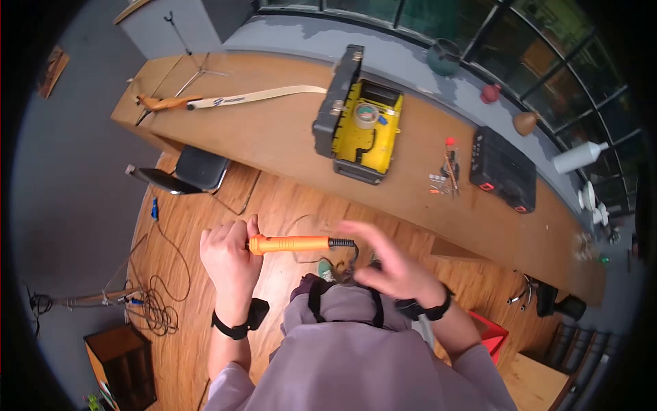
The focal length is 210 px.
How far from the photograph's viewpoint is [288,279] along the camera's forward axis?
1.390m

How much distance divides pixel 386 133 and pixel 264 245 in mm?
676

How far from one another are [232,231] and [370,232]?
0.191 meters

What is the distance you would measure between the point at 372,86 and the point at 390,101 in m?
0.106

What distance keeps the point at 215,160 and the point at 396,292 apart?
46.47 inches

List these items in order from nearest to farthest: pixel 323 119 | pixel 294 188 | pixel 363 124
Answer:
pixel 323 119, pixel 363 124, pixel 294 188

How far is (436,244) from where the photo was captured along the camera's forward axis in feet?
4.863

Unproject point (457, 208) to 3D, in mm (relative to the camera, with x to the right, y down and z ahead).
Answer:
(507, -10, 737)

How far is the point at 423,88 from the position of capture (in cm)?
70.6

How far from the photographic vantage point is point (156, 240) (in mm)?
1401

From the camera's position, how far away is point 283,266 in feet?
4.728

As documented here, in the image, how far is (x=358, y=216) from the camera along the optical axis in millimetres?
1487

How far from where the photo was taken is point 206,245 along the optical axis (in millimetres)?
253

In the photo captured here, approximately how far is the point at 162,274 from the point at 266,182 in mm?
1302

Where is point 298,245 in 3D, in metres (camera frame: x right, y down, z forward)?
(-0.039, 0.042, 0.252)

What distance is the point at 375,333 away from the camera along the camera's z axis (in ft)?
1.083

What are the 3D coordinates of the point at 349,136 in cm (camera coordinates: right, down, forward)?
(6.7, -27.5, 73.9)

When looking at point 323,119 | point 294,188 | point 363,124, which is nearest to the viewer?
point 323,119

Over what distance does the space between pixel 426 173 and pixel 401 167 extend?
4.03 inches

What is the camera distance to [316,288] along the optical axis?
598mm

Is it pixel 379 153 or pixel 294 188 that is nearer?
pixel 379 153

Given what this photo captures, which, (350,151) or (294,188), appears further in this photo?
(294,188)
